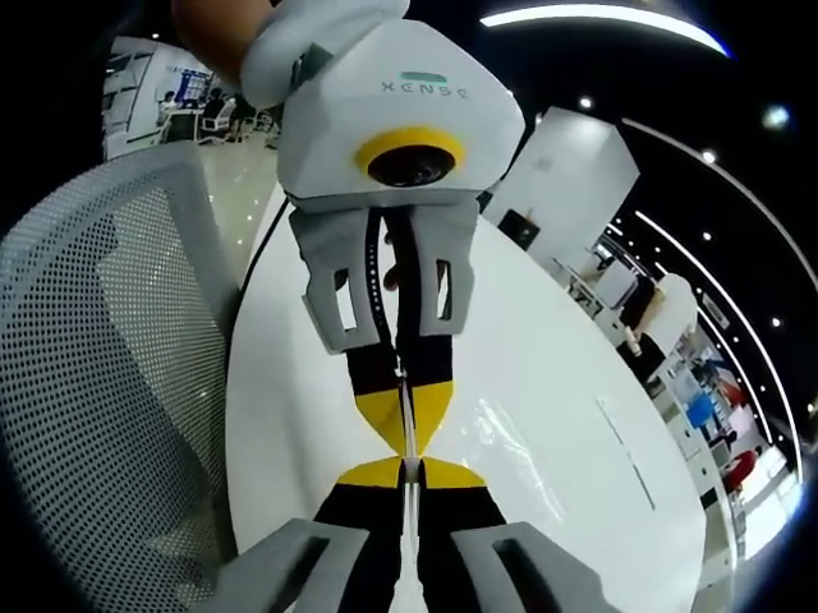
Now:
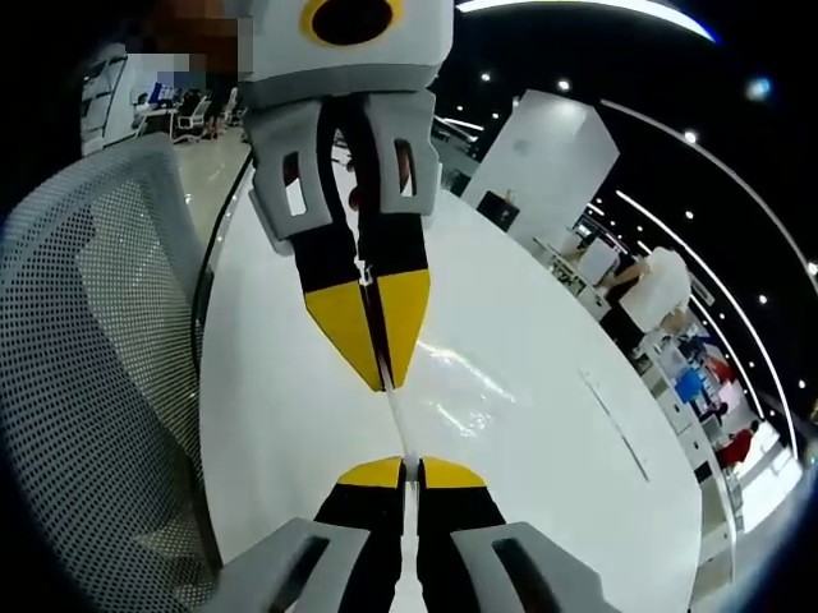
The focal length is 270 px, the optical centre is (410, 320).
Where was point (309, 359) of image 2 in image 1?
[337, 382]
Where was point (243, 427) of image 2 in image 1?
[270, 447]
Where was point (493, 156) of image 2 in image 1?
[516, 174]
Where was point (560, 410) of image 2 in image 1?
[574, 437]
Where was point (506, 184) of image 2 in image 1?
[528, 203]
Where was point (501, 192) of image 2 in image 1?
[523, 210]
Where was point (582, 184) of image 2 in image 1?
[602, 204]
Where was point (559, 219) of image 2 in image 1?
[578, 238]
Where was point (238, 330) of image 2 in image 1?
[266, 349]
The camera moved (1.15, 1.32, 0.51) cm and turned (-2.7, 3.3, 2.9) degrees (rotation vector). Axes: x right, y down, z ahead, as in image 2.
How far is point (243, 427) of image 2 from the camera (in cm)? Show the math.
Match in image 1: (270, 447)
Lens distortion: too large to triangulate
Depth ≈ 14.2 cm
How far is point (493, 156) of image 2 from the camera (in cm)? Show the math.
Match in image 1: (516, 174)
Lens distortion: too large to triangulate
Depth ≈ 172.7 cm
